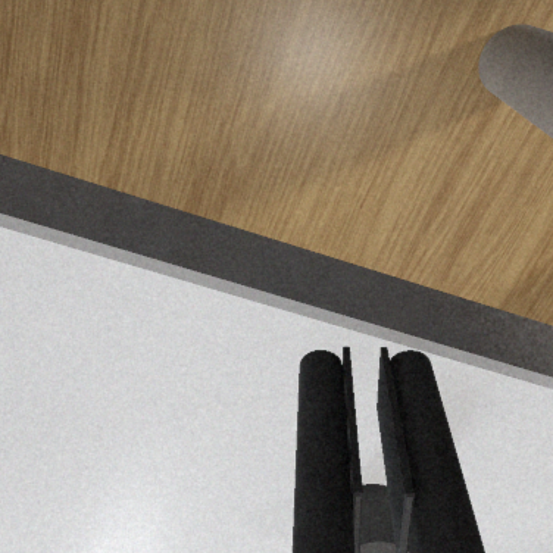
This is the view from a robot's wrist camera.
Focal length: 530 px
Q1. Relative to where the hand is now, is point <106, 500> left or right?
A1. Left

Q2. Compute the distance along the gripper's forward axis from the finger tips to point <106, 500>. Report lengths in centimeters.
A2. 0.9 centimeters

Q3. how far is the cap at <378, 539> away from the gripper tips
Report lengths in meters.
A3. 0.047 meters

